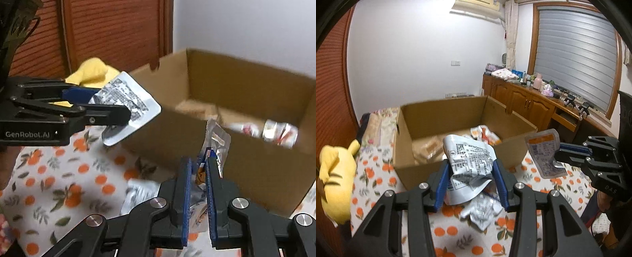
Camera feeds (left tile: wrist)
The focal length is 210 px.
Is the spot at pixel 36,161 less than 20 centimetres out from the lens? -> no
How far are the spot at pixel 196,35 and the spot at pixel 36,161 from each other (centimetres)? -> about 225.5 centimetres
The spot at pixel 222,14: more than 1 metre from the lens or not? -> yes
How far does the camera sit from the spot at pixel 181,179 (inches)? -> about 4.1 inches
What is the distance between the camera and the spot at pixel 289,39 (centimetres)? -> about 159.3 centimetres
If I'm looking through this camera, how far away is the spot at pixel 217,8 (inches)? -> about 73.5 inches
